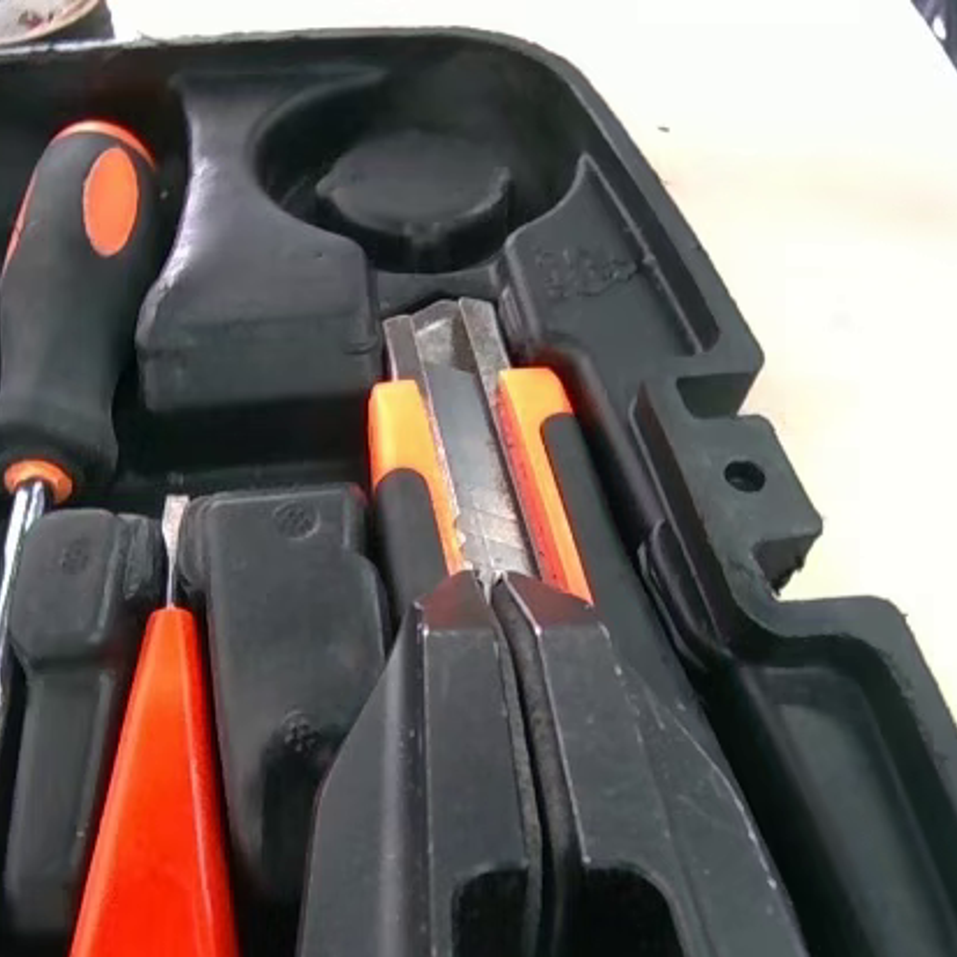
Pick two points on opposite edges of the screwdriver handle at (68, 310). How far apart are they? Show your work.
True size ≈ 2.1 cm
Endpoints: (2, 295), (133, 325)
Apparent size = √((133 − 2)² + (325 − 295)²) = 134 px
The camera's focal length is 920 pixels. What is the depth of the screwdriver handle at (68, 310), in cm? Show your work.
Depth = focal length × true size ÷ apparent size = 920 × 2.1 ÷ 134 = 14.4 cm
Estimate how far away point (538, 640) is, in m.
0.080
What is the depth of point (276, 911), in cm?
8.9
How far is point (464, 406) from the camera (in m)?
0.130
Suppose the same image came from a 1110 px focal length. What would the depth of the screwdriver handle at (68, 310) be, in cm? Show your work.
Depth = focal length × true size ÷ apparent size = 1110 × 2.1 ÷ 134 = 17.4 cm
